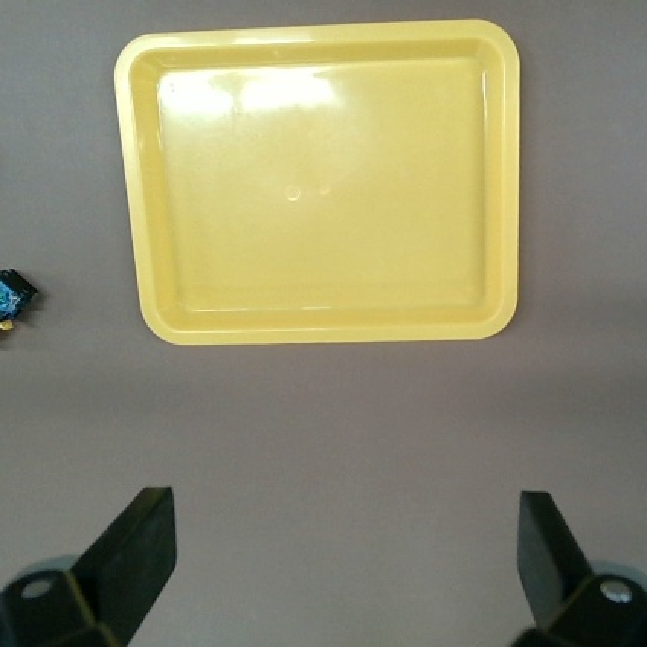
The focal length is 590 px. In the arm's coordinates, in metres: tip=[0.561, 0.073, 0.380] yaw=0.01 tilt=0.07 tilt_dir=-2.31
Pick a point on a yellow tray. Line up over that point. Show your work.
Yellow tray: at (324, 171)
Where the gripper would land: (395, 282)
Gap right in the image ≈ -0.062 m
Gap up in the image ≈ 0.101 m
Image right, in the arm's axes = (cos(yaw), sin(yaw)) = (cos(0.01), sin(0.01)) = (1.000, 0.010)
Image up, in the arm's axes = (-sin(yaw), cos(yaw)) = (-0.010, 1.000)
Move = gap right * image right + gap up * image up = -0.062 * (1.000, 0.010) + 0.101 * (-0.010, 1.000) = (-0.063, 0.100) m
New position = tip + move = (0.561, 0.073) + (-0.063, 0.100) = (0.498, 0.173) m
Distance to move = sqrt((-0.063)^2 + 0.100^2) = 0.118 m
Lined up before moving (within 0.02 m)? 0.118 >= 0.02, so no
